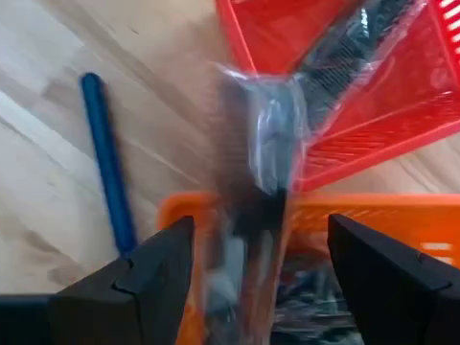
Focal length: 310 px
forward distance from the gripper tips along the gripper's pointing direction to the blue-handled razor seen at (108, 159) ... 4.7 cm
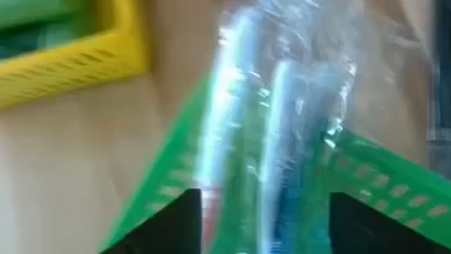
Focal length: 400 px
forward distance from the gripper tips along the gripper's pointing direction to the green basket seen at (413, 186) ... 1.5 cm
